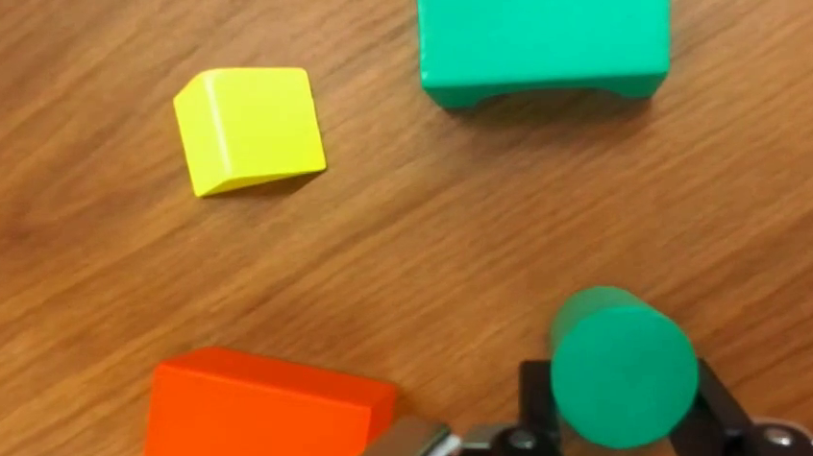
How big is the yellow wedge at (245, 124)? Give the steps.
Physical size ≈ 3.9 cm
Edge pixels: (181, 138), (315, 110)
Apparent size = √((315 - 181)² + (138 - 110)²) = 137 px
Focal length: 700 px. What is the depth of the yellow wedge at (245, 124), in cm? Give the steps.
Depth = focal length · physical size / apparent size = 700 · 3.9 / 137 = 19.9 cm
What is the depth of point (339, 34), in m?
0.198
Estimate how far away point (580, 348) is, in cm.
14.6
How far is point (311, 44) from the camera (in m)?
0.199
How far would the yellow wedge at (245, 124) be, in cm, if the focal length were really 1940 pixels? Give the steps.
Depth = focal length · physical size / apparent size = 1940 · 3.9 / 137 = 55.2 cm
